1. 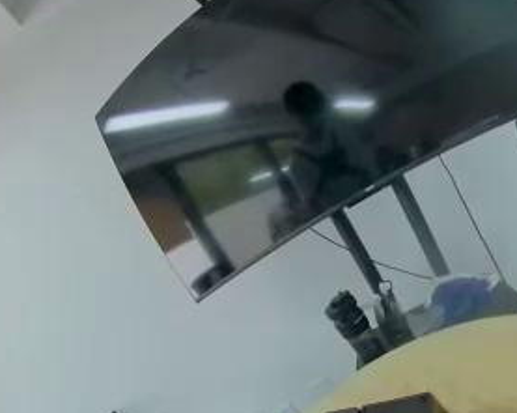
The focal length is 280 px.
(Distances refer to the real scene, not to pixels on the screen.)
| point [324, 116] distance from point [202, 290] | 57.2cm |
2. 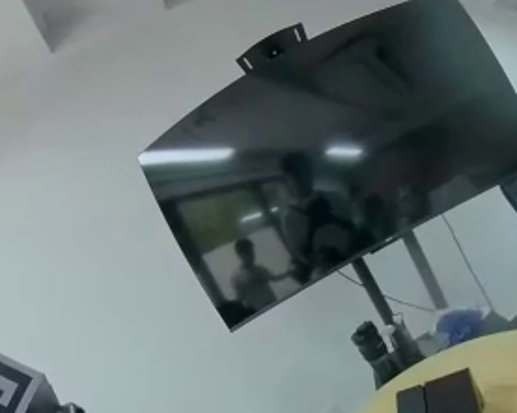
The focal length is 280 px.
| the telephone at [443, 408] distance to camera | 22.4cm |
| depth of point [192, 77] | 144.7cm |
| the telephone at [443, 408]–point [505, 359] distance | 20.6cm |
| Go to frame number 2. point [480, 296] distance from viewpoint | 116.0cm |
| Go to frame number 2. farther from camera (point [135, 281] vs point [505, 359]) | point [135, 281] |
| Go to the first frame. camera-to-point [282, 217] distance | 74.0cm |
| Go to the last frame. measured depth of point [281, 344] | 110.4cm |
